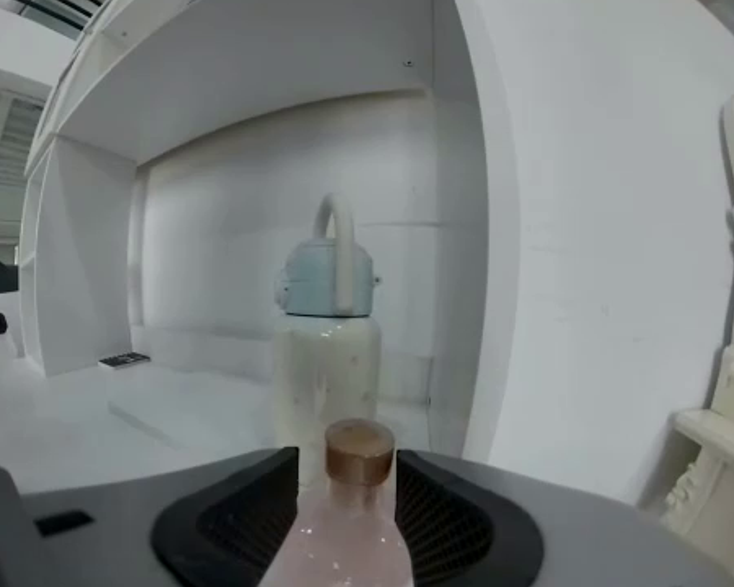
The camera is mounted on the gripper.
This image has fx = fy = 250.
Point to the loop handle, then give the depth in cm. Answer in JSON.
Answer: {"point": [344, 263], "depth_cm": 15.7}
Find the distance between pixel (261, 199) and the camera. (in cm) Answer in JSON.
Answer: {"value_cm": 42.5}
